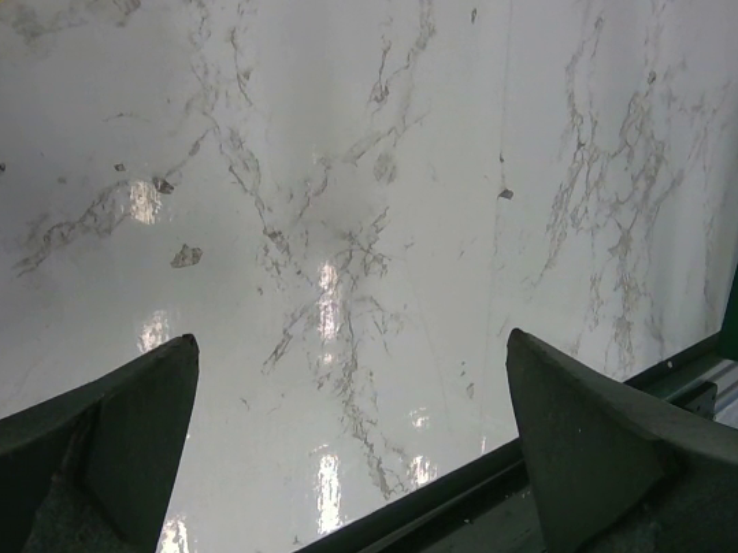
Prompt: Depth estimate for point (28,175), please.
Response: Roughly 147 mm

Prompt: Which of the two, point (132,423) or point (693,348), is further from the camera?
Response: Point (693,348)

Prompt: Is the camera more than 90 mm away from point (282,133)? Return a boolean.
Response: True

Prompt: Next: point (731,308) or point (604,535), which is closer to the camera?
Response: Point (604,535)

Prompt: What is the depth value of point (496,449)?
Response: Roughly 329 mm

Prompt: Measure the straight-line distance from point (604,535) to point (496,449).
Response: Roughly 250 mm

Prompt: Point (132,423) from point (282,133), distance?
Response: Roughly 122 mm

